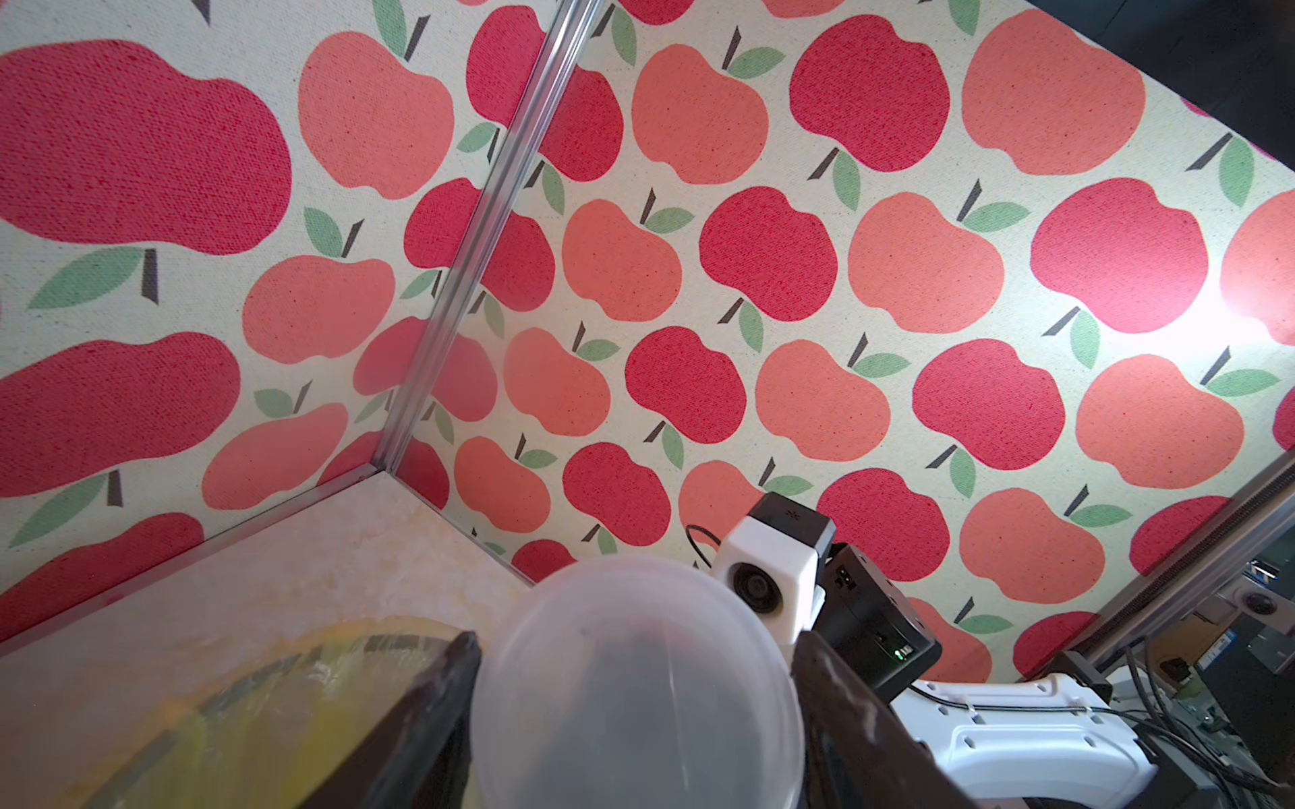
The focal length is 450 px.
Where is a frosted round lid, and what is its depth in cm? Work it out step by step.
Location: (636, 706)
Edges: (477, 682), (791, 682)
Size in pixels = 791 - 477 = 314 px
Real size ≈ 5.9 cm
Depth = focal length × real size / size in pixels = 450 × 5.9 / 314 = 8.5 cm
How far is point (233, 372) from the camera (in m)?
0.460
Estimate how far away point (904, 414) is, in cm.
61.2
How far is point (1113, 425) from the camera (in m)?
0.568
